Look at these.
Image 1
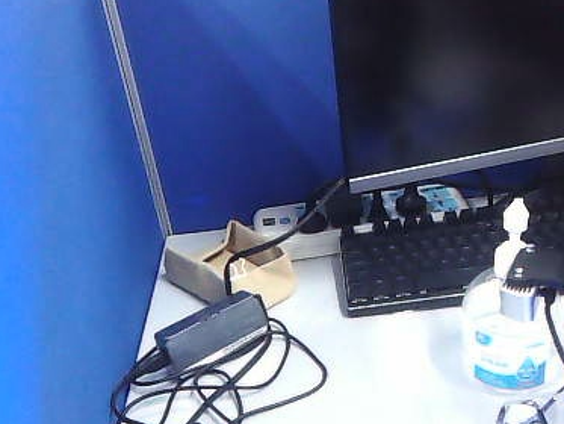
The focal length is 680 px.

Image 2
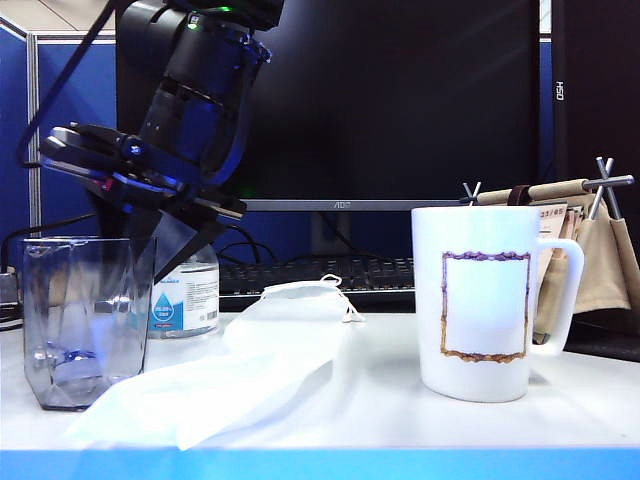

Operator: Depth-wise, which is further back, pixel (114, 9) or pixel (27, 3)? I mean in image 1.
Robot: Pixel (114, 9)
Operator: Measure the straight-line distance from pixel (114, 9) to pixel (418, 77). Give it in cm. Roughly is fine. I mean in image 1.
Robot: 36 cm
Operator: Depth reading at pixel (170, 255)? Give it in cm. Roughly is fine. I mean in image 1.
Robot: 82 cm
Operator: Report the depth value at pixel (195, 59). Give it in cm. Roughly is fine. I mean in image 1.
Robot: 84 cm
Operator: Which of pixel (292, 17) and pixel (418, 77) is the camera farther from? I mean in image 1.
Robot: Pixel (292, 17)
